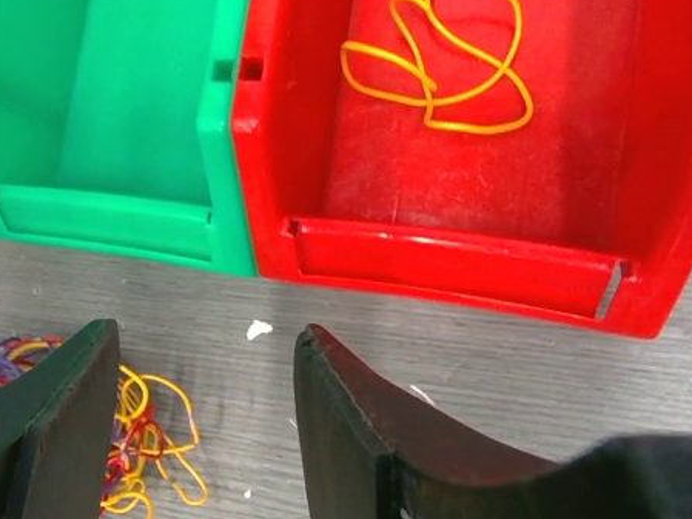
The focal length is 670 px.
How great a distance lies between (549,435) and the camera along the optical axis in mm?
238

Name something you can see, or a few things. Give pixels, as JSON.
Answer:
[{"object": "single loose orange-yellow cable", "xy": [433, 57]}]

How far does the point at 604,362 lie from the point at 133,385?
164mm

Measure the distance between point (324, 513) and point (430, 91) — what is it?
181 mm

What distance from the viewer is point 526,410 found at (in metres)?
0.240

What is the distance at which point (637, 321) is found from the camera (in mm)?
202

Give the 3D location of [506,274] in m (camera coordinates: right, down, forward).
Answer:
(0.045, 0.004, 0.205)

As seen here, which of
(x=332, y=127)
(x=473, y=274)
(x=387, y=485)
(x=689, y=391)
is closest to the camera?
(x=387, y=485)

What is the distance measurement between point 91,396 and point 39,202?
14.9 centimetres

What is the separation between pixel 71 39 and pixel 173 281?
0.386ft

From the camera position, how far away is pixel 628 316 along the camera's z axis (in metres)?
0.201

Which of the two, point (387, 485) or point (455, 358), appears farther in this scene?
point (455, 358)

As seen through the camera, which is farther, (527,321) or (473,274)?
(527,321)

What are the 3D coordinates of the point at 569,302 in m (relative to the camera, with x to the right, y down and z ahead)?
(0.062, 0.012, 0.205)

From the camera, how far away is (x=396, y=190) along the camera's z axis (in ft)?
0.827

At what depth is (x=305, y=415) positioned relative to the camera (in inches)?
4.99

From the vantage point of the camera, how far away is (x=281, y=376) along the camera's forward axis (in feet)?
0.841

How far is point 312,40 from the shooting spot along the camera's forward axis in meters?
0.215
